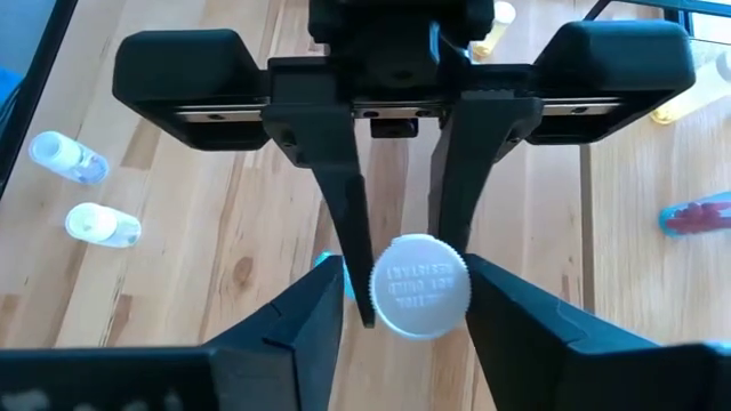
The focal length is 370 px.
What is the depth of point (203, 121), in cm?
13.0
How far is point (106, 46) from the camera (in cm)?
41.0
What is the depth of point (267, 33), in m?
0.429
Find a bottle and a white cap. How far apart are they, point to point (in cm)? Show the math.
Bottle: pixel (59, 153), depth ≈ 30.8 cm
White cap: pixel (419, 275), depth ≈ 9.2 cm
Gap across the image ≈ 28.2 cm
Depth gap = 30.8 − 9.2 = 21.6 cm
Total distance = √(gap across the image² + depth gap²) = √(28.2² + 21.6²) = 35.5 cm
